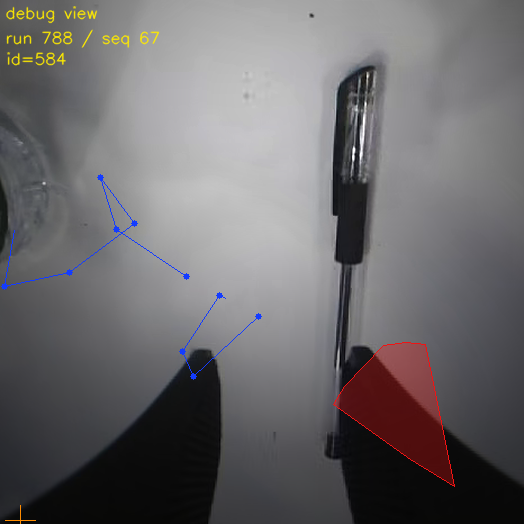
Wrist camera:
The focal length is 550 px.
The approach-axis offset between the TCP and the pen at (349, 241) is 0.08 m.
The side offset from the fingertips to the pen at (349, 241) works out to 0.03 m to the right.
